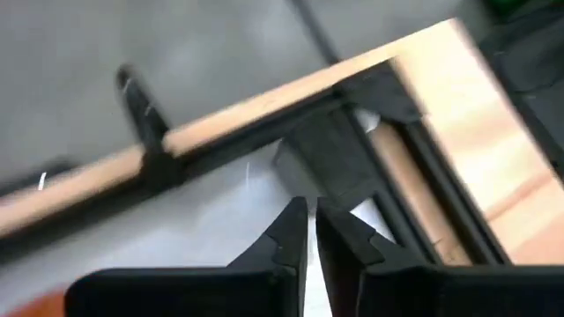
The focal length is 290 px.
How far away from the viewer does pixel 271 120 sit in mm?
238

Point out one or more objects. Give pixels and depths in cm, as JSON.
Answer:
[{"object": "grey block", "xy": [326, 154], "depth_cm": 23.9}]

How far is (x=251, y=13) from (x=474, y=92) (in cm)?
107.8

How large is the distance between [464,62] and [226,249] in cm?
30.4

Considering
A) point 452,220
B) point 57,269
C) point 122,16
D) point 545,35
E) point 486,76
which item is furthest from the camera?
point 545,35

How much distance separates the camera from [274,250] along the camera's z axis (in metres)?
0.065

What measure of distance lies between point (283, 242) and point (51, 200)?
21.2 cm

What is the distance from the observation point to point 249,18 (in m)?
1.160

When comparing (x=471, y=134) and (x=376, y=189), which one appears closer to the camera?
(x=376, y=189)

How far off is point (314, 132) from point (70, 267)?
20.7cm

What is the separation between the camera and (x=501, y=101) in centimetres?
29.7

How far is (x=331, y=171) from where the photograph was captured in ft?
0.772

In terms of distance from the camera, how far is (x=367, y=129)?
25.2 cm

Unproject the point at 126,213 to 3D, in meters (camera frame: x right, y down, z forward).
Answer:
(-0.122, 0.041, 0.214)

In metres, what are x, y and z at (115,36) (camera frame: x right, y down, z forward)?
(-0.629, -0.448, 1.029)

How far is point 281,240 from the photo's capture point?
0.229 feet

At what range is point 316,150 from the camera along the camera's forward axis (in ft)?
0.784

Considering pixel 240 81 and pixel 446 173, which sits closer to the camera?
pixel 446 173
